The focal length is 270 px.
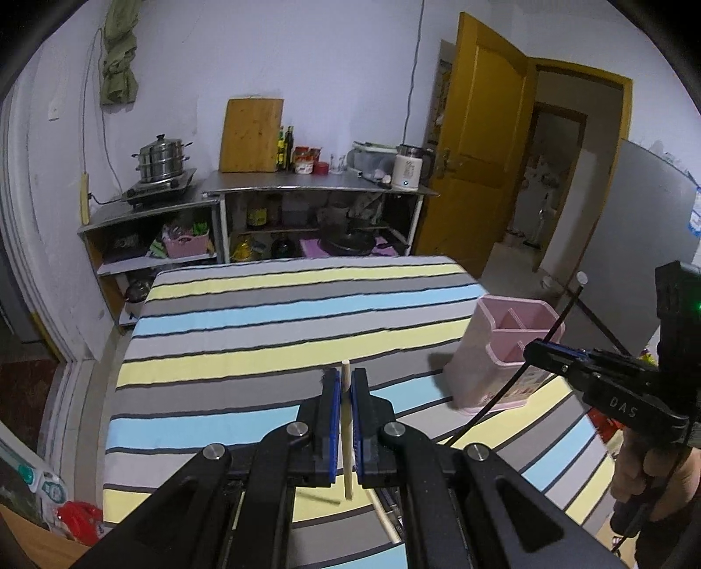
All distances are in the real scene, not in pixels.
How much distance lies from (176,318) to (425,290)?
0.503 m

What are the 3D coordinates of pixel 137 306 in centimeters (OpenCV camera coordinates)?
(-112.1, 0.3, 112.3)

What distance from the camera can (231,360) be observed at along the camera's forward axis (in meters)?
0.362

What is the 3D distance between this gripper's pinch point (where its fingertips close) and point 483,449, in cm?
7.8

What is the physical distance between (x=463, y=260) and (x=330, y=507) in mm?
1985

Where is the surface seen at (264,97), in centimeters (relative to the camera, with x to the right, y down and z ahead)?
(-44.2, -111.4, 107.0)

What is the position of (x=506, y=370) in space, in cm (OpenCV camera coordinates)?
(19.5, 7.9, 28.1)

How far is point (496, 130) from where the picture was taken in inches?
49.49

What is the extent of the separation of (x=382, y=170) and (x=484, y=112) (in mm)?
784

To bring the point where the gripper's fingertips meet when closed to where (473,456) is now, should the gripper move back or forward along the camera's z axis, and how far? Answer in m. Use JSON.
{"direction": "back", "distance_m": 0.067}

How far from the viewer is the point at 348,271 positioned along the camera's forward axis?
59.4cm

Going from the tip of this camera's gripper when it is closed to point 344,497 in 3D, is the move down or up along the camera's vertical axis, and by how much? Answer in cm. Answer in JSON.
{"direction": "down", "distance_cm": 17.2}

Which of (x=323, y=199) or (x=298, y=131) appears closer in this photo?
(x=298, y=131)

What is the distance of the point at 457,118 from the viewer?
1.160 meters

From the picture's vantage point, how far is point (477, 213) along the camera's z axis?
5.429 feet

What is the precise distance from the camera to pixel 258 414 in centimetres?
30.5

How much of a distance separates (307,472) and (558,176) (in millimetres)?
4323

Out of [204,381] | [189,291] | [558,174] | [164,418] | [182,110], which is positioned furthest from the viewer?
[558,174]

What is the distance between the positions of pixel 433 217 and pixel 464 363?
140.2 cm

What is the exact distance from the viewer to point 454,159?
4.342 feet

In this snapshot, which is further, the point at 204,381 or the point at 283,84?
the point at 283,84

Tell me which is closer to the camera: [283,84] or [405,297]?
[405,297]

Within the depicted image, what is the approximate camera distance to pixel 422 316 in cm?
50.0

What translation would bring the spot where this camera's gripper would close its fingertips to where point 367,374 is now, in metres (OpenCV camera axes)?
(0.030, 0.063, 0.248)

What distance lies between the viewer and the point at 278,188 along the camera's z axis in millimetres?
1054

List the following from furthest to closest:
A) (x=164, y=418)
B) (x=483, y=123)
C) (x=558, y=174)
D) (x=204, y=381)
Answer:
(x=558, y=174) → (x=483, y=123) → (x=204, y=381) → (x=164, y=418)

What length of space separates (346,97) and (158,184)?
113.0 cm
